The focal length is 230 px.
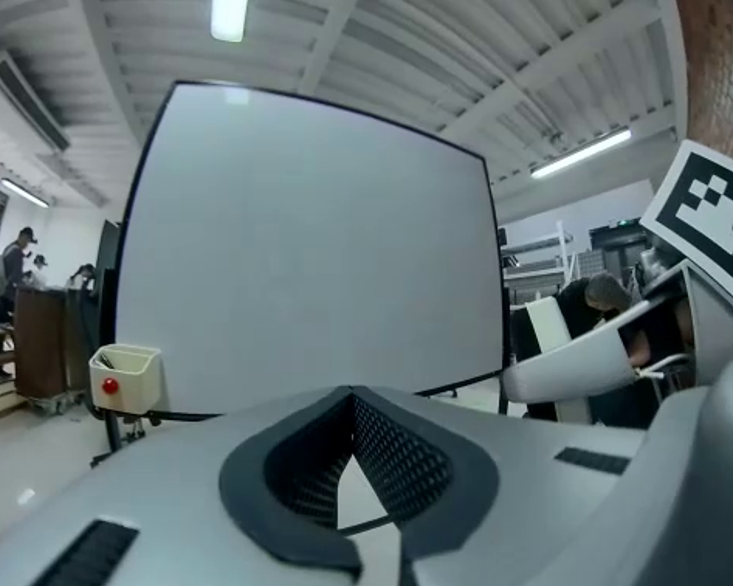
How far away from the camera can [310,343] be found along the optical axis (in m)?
0.508

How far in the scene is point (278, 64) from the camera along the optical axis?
1498 millimetres

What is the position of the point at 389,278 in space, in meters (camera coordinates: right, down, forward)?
(0.061, -0.038, 0.604)

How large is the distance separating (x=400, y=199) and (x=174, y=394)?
737 mm

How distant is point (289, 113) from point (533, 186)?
410.4 centimetres

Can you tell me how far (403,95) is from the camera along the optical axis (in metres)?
1.856

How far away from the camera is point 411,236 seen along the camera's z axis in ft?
2.116

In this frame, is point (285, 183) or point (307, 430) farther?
point (285, 183)

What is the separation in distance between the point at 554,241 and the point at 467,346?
122.92 inches

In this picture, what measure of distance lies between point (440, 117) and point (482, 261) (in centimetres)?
227.4

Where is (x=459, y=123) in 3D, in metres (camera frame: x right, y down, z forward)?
(1.053, -1.846, 2.110)

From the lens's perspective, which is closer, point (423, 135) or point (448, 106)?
point (423, 135)

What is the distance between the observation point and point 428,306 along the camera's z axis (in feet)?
2.161

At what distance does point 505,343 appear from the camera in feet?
2.697

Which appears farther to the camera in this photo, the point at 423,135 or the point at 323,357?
the point at 423,135

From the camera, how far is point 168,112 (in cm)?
36.7

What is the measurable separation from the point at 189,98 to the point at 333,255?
0.572m

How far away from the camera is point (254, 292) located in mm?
456

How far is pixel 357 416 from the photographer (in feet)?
0.332

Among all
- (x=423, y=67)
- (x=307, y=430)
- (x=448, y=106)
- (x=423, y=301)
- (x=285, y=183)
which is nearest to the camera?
(x=307, y=430)

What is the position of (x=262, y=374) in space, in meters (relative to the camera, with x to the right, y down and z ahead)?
(-0.217, 0.176, 0.460)

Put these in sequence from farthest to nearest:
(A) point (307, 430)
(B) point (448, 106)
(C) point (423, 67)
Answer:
1. (B) point (448, 106)
2. (C) point (423, 67)
3. (A) point (307, 430)

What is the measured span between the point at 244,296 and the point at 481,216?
0.828 meters
